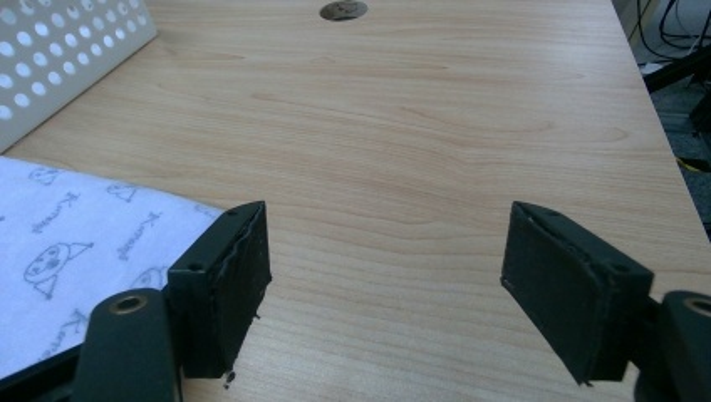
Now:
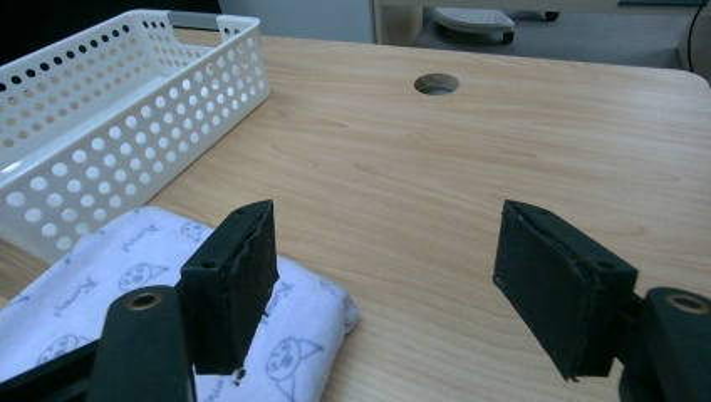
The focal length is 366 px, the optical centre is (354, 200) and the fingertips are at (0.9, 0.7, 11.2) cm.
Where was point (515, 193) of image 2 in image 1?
[424, 104]
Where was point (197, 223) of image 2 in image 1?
[53, 168]
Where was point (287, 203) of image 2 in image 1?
[173, 140]
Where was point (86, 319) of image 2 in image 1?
out of view
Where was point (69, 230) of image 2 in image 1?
out of view
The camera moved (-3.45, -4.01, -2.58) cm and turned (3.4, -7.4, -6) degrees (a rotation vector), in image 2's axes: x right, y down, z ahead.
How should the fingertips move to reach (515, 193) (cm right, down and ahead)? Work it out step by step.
Same point in image 1: (424, 104)
Lens distortion: small
Corrected for the turn = (424, 104) rotated by (-3.4, 7.4, 6) degrees = (482, 134)
Disparity in y = 134 - 193 = -59 px
Pixels from centre = 134 - 200 = -66 px
Depth = (focal length * move down - pixels from centre * move ahead) / disparity = (366 * (-4.01) - (-66) * (-2.58)) / (-59) = (-1467.66 - 170.28) / (-59) = -1637.94 / (-59) = 27.8 cm
Right of the camera = (x - centre x) * depth / focal length = (515 - 354) * 27.8 / 366 = 12.2 cm
Down from the camera = (y - centre y) * depth / focal length = (193 - 200) * 27.8 / 366 = -0.5 cm
Offset = (right, down, depth) - fingertips = (12.2, -0.5, 27.8) - (0.9, 0.7, 11.2) = (11.3, -1.2, 16.6) cm
If I closed now, would that point be between the fingertips? no
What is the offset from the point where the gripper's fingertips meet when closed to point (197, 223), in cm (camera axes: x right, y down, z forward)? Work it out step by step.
Same point in image 1: (53, 168)
Lens distortion: small
Corrected for the turn = (53, 168) rotated by (-3.4, 7.4, 6) degrees = (130, 166)
Disparity in x = 130 - 197 = -67 px
Pixels from centre = 130 - 354 = -224 px
Depth = (focal length * move right - pixels from centre * move ahead) / disparity = (366 * (-3.45) - (-224) * (-2.58)) / (-67) = (-1262.7 - 577.92) / (-67) = -1840.62 / (-67) = 27.5 cm
Right of the camera = (x - centre x) * depth / focal length = (197 - 354) * 27.5 / 366 = -11.8 cm
Down from the camera = (y - centre y) * depth / focal length = (223 - 200) * 27.5 / 366 = 1.7 cm
Offset = (right, down, depth) - fingertips = (-11.8, 1.7, 27.5) - (0.9, 0.7, 11.2) = (-12.7, 1.0, 16.3) cm
If I closed now, would that point be between the fingertips? no
